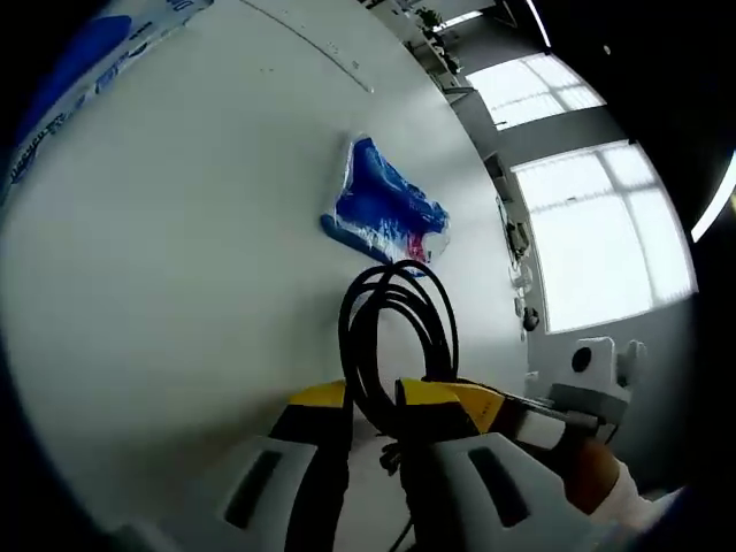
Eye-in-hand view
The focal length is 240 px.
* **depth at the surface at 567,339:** 146 centimetres
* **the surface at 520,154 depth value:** 207 centimetres
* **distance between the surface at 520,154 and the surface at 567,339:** 193 centimetres
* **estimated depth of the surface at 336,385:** 10 centimetres
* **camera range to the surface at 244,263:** 11 centimetres
